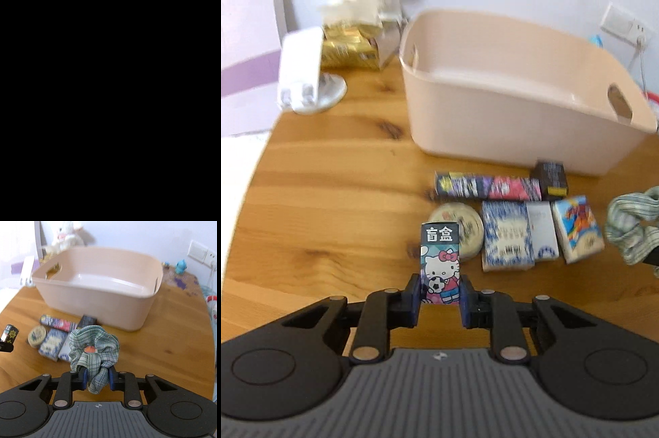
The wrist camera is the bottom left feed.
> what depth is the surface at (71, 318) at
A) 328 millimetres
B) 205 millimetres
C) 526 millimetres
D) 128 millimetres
A
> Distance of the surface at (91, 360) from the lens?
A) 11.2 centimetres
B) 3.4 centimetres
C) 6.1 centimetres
A
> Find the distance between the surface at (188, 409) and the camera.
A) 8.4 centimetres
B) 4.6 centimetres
B
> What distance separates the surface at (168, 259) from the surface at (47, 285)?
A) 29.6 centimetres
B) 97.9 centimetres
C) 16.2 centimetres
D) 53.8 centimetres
D
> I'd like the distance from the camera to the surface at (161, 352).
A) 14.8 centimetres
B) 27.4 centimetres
B
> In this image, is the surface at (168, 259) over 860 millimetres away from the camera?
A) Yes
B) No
B
